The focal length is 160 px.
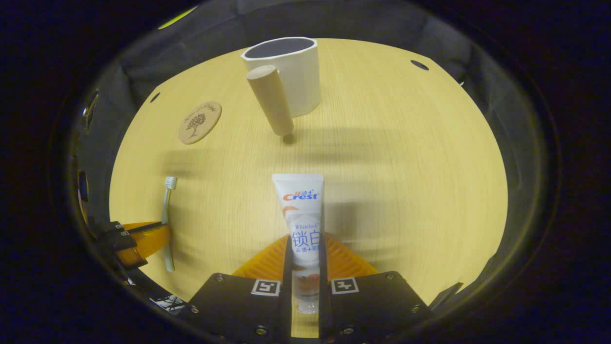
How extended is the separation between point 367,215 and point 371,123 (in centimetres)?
12.2

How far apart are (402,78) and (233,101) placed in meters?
0.304

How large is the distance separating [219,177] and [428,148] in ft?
0.871

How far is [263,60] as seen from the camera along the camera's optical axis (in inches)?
3.79

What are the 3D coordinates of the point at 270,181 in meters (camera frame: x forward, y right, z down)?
(0.162, -0.036, 0.011)

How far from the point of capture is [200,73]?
28.1 cm

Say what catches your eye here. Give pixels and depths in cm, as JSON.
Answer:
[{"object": "wooden peg handle", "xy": [271, 99], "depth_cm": 10.2}, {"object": "cup", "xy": [289, 75], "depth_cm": 11.7}, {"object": "toothpaste", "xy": [303, 224], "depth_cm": 12.5}]

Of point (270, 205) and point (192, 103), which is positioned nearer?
point (270, 205)

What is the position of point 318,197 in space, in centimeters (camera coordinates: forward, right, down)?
(13.7, 1.1, 2.6)

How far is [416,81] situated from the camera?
0.649ft

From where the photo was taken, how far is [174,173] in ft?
0.584

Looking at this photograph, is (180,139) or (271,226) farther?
(180,139)

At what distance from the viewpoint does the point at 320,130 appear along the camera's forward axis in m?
0.176

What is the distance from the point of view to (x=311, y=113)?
186 mm

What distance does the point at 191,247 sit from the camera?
0.142m

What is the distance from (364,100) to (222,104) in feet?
0.719

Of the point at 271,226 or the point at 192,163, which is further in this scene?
the point at 192,163

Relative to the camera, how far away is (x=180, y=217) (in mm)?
156
